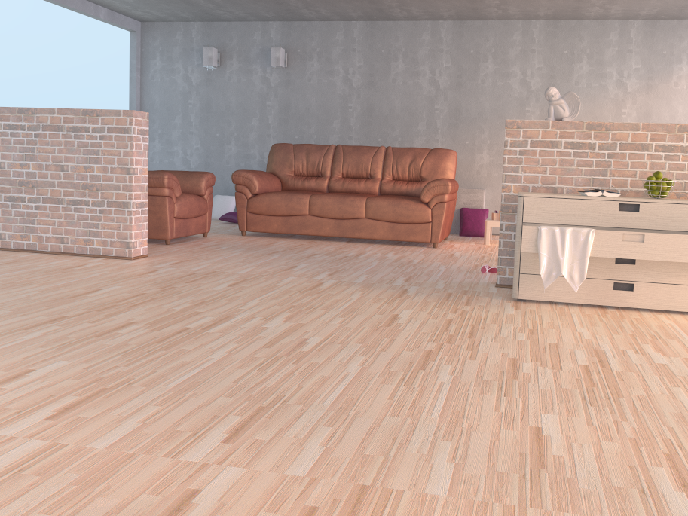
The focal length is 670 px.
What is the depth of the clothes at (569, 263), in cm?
350.9
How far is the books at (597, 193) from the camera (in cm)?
380.5
